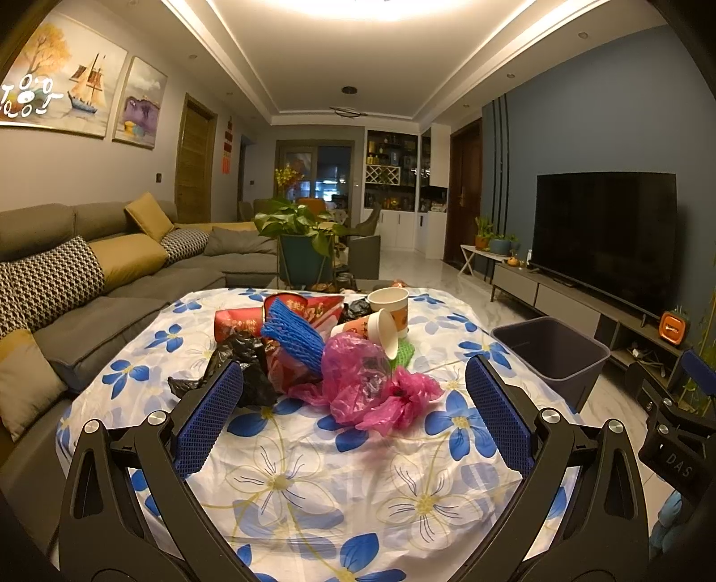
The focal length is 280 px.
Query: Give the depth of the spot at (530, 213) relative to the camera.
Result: roughly 2.24 meters
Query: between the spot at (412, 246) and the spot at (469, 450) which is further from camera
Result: the spot at (412, 246)
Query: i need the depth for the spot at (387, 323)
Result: roughly 0.37 meters
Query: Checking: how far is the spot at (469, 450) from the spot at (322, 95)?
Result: roughly 4.50 meters
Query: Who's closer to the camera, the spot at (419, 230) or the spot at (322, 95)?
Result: the spot at (322, 95)
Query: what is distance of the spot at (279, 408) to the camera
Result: roughly 0.30 meters
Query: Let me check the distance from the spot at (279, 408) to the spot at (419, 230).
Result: roughly 4.89 meters
